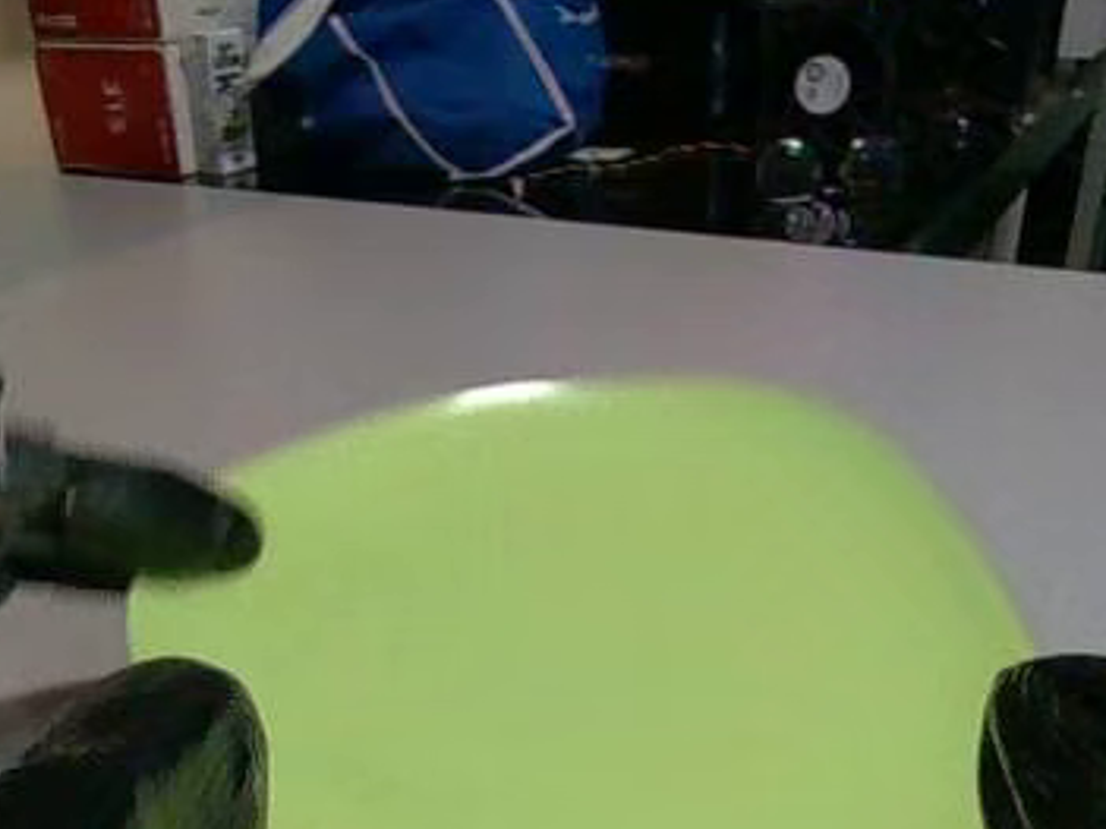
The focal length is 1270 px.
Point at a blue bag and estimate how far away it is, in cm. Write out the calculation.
Location: (436, 36)
Edge pixels: (259, 11), (599, 32)
Span in the image = √((599 − 259)² + (32 − 11)²) = 341 px
True span ≈ 27.6 cm
Distance = focal length × true span / span in the image = 1270 × 27.6 / 341 = 102.8 cm
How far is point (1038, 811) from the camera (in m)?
0.09
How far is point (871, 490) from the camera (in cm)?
36.4
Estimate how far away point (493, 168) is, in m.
0.98
